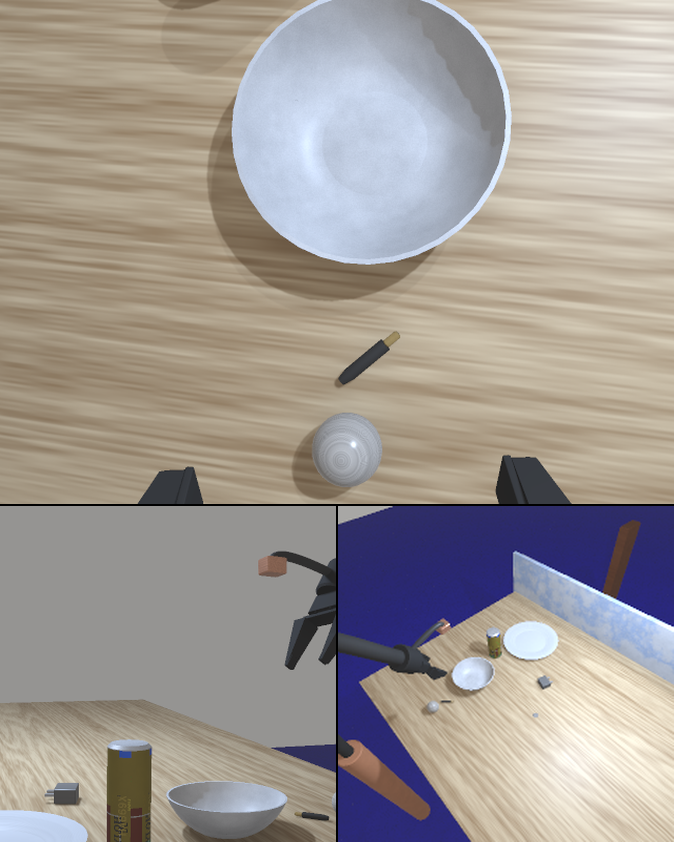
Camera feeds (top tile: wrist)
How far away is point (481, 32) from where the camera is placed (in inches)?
13.50

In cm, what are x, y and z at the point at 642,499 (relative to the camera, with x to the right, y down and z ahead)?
(18.3, 14.9, 31.2)

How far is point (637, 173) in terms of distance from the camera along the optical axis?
32.2cm

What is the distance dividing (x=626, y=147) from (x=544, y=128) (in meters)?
0.05

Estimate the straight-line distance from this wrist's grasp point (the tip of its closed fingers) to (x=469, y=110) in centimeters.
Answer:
25.4

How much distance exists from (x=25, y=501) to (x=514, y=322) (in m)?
0.36

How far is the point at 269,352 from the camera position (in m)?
0.36

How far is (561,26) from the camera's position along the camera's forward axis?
0.33m

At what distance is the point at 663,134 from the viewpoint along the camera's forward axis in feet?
1.05

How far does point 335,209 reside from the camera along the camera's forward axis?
0.34 metres

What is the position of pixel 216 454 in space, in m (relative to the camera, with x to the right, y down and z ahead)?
(-0.081, 0.137, 0.360)

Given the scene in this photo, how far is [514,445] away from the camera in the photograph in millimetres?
326

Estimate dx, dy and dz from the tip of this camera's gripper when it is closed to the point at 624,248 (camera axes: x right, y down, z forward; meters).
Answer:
(0.174, -0.056, 0.196)

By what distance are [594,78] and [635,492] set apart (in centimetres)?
25.6

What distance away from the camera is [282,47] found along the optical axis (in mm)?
324

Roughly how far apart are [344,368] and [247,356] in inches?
2.62

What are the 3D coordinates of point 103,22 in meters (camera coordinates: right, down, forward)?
(-0.170, -0.167, 0.392)

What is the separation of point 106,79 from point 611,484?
43.2 cm

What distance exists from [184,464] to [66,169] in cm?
22.6

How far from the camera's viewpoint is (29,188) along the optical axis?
395mm
